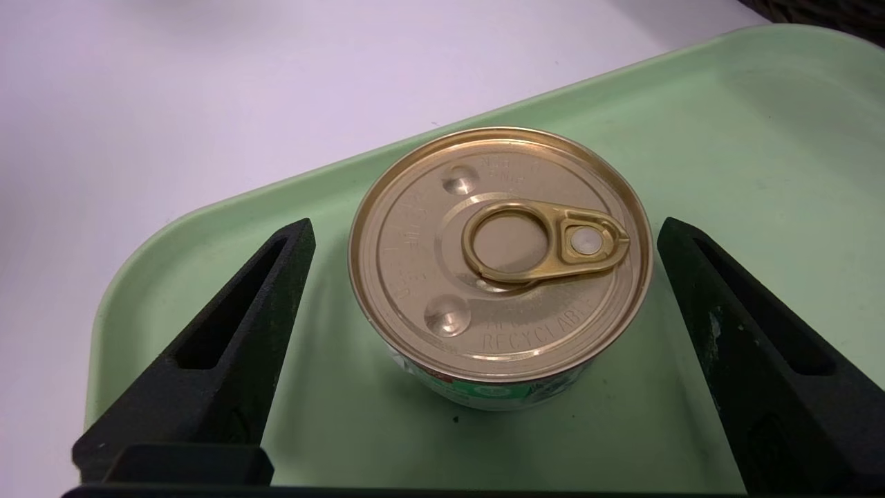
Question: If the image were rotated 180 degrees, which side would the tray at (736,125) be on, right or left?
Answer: left

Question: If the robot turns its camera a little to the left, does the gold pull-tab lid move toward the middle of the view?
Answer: no

